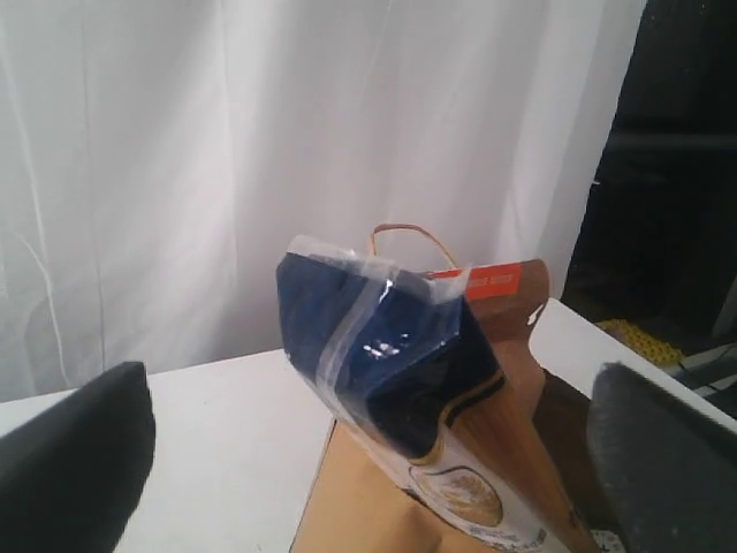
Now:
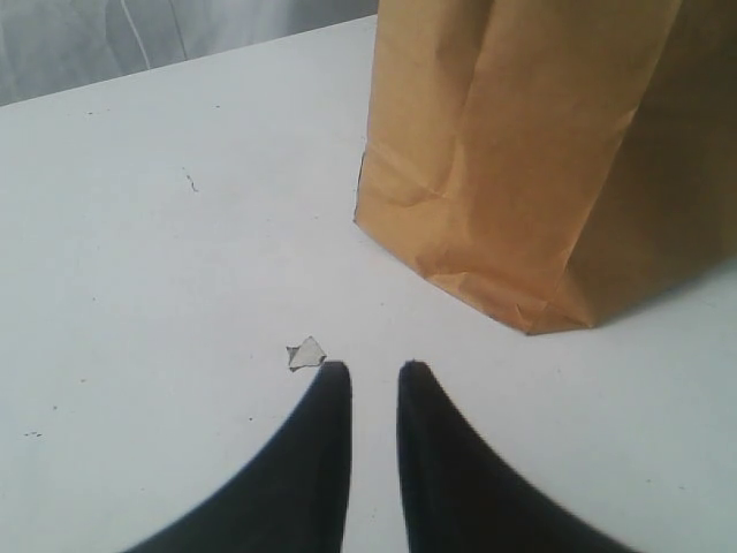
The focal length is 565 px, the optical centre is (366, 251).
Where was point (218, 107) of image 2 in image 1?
hidden
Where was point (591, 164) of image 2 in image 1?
out of view
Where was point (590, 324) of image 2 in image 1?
out of view
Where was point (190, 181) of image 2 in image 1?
out of view
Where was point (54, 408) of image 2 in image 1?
out of view
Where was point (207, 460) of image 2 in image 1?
out of view
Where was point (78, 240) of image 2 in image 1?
out of view
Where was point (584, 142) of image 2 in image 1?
out of view
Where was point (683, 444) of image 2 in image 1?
out of view
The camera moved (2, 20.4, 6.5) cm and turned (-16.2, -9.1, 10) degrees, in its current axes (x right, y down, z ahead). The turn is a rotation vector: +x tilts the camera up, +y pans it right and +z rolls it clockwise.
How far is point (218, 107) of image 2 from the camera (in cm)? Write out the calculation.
In image 1: hidden, so can't triangulate
Depth ≈ 57.4 cm
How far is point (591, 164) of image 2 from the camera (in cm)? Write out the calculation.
In image 1: out of view, so can't triangulate
Depth ≈ 24.1 cm
